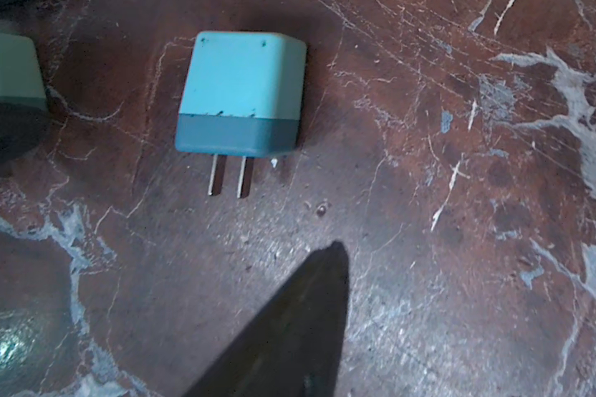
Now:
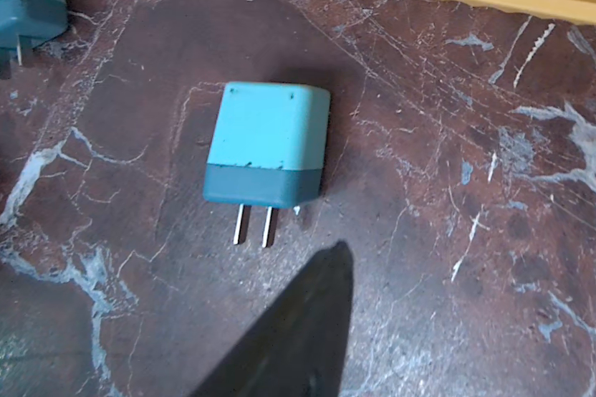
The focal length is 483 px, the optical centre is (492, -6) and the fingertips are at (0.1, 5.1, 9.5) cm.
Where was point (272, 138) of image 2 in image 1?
[244, 86]
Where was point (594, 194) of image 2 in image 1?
[576, 140]
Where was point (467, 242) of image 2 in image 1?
[447, 191]
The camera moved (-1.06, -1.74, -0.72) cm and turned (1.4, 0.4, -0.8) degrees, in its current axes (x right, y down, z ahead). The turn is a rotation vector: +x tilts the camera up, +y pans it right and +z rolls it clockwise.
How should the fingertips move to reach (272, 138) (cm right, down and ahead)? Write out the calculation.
Match in image 1: (244, 86)
Lens distortion: small, but non-square pixels can throw off triangulation
Depth ≈ 19.7 cm
Right of the camera ≈ -9.0 cm
Down from the camera ≈ 5.5 cm
Offset = (right, down, depth) - fingertips = (-9.0, 5.5, 19.7) - (0.1, 5.1, 9.5) = (-9.1, 0.4, 10.2) cm
If I closed now, would that point be between the fingertips? no
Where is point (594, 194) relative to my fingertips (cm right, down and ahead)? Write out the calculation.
Match in image 1: (576, 140)
Lens distortion: small, but non-square pixels can throw off triangulation
Depth ≈ 20.0 cm
Right of the camera ≈ 4.2 cm
Down from the camera ≈ 7.7 cm
Offset = (right, down, depth) - fingertips = (4.2, 7.7, 20.0) - (0.1, 5.1, 9.5) = (4.1, 2.6, 10.5) cm
If I closed now, would that point be between the fingertips? no
